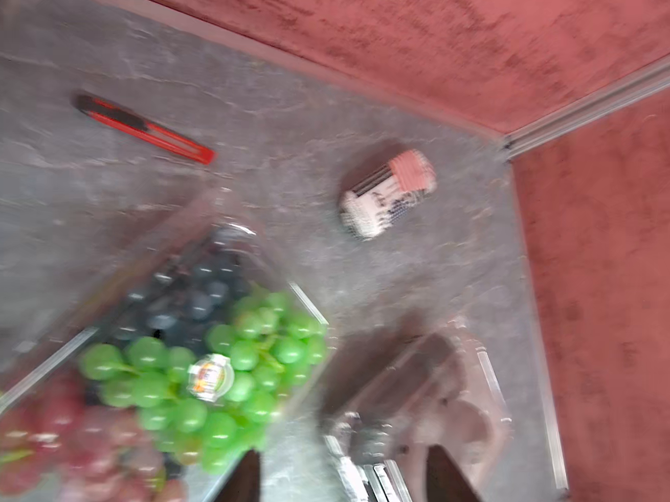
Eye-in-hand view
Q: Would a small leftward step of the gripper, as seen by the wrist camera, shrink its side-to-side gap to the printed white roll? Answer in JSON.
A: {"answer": "no"}
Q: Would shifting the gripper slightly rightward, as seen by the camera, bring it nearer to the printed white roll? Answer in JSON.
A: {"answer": "yes"}
